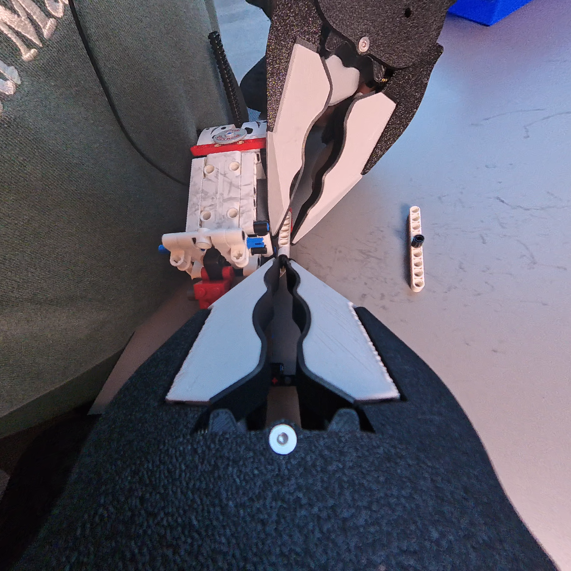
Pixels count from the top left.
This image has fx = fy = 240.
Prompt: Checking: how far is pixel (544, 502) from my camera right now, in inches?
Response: ~4.7 in

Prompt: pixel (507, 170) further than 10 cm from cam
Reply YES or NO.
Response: YES

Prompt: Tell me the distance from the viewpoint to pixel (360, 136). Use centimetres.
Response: ~14.6 cm

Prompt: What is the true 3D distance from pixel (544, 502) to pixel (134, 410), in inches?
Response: ~7.6 in

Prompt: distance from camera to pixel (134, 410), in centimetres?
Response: ~6.1 cm

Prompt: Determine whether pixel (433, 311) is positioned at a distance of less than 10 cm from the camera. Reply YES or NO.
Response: NO

